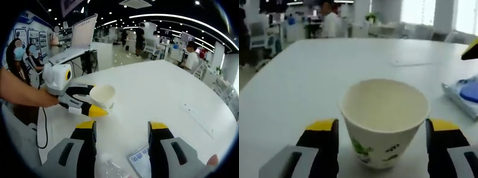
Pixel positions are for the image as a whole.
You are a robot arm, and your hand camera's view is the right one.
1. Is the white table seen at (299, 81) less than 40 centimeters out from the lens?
Yes.
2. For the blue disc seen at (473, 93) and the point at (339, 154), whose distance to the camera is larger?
blue disc seen at (473, 93)
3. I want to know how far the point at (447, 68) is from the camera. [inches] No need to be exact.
15
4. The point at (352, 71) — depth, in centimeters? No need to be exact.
35
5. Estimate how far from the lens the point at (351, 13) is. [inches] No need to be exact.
198
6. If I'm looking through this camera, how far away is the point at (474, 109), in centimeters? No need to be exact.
16
